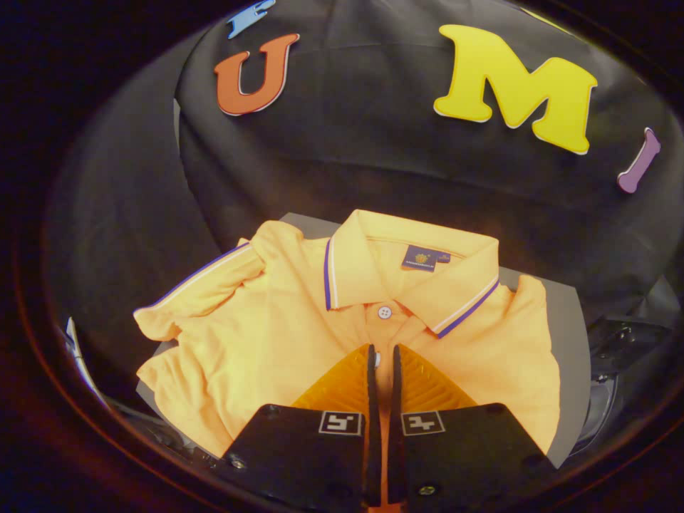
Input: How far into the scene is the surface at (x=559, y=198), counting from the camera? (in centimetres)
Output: 36.7 cm
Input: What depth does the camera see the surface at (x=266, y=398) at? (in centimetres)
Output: 11.6 cm
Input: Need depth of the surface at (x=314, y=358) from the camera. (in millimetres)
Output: 136 mm
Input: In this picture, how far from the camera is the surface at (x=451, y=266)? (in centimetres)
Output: 17.9 cm
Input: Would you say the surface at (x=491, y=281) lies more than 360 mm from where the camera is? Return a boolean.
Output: false
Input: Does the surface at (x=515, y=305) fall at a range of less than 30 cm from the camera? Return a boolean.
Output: true
